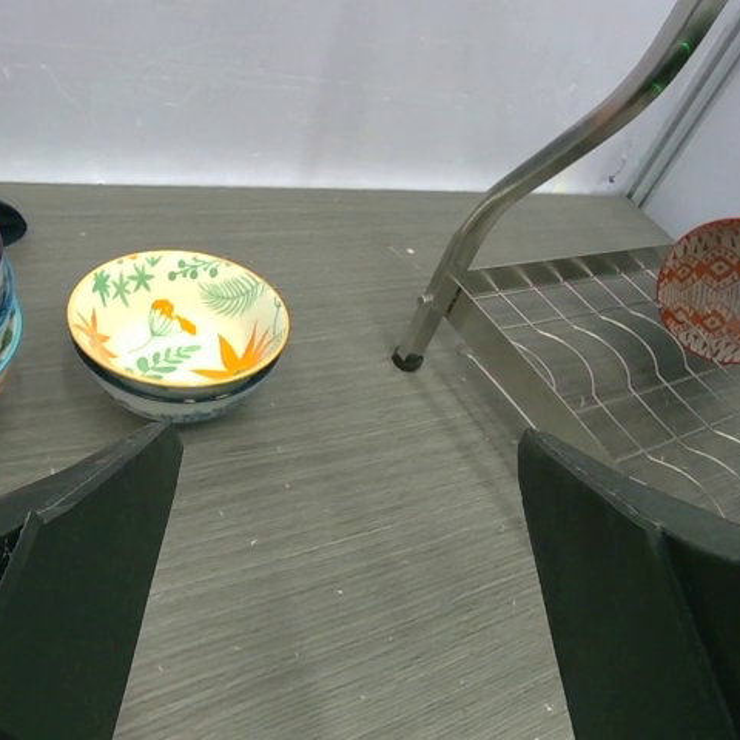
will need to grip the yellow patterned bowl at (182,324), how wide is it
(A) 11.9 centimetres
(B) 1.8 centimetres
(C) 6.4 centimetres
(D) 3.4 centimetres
A

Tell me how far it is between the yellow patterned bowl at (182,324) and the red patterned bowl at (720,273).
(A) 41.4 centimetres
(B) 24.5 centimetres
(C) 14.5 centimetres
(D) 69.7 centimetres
A

